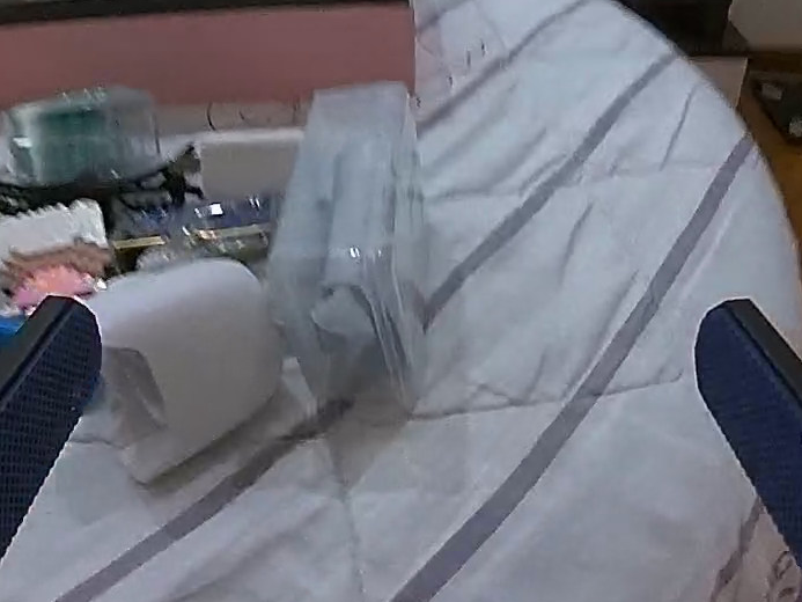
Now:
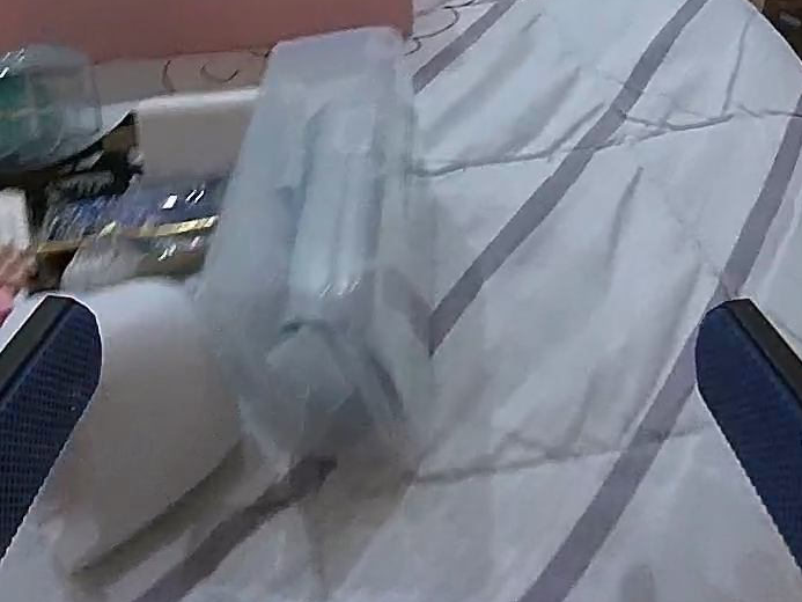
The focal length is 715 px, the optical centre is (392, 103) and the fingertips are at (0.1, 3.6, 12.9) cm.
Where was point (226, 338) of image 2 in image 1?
[281, 299]
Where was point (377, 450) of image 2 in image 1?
[385, 393]
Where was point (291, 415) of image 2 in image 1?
[319, 367]
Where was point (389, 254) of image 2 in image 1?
[398, 252]
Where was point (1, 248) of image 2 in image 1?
[85, 243]
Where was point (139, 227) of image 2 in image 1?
[199, 230]
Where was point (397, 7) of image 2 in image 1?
[403, 72]
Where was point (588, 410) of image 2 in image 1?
[542, 372]
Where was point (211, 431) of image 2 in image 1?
[263, 374]
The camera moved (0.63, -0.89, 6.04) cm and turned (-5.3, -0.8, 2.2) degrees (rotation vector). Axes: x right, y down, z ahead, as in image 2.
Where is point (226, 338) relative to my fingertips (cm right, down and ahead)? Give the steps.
Match in image 1: (281, 299)
Lens distortion: significant, but it mostly cancels in the depth
Corrected for the turn = (281, 299) rotated by (5.3, 0.8, -2.2) degrees = (300, 233)
Parallax in y = 233 - 338 = -105 px
Pixels from centre = 233 - 103 = 130 px
Depth = (focal length × move down - pixels from centre × move ahead) / parallax = (715 × (-0.89) - 130 × 6.04) / (-105) = (-636.35 - 785.2) / (-105) = -1421.55 / (-105) = 13.5 cm
Right of the camera ≈ -3.3 cm
Down from the camera ≈ 4.7 cm
From the fingertips = (right, down, depth) - fingertips = (-3.3, 4.7, 13.5) - (0.1, 3.6, 12.9) = (-3.4, 1.1, 0.6) cm
If I closed now, would that point be between the fingertips? maybe
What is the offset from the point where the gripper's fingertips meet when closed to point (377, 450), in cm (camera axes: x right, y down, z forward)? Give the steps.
Match in image 1: (385, 393)
Lens distortion: significant, but it mostly cancels in the depth
Corrected for the turn = (385, 393) rotated by (5.3, 0.8, -2.2) degrees = (405, 318)
Parallax in y = 318 - 450 = -132 px
Pixels from centre = 318 - 103 = 215 px
Depth = (focal length × move down - pixels from centre × move ahead) / parallax = (715 × (-0.89) - 215 × 6.04) / (-132) = (-636.35 - 1298.6) / (-132) = -1934.95 / (-132) = 14.7 cm
Right of the camera ≈ -0.3 cm
Down from the camera ≈ 7.8 cm
From the fingertips = (right, down, depth) - fingertips = (-0.3, 7.8, 14.7) - (0.1, 3.6, 12.9) = (-0.4, 4.2, 1.8) cm
If I closed now, would that point be between the fingertips? no
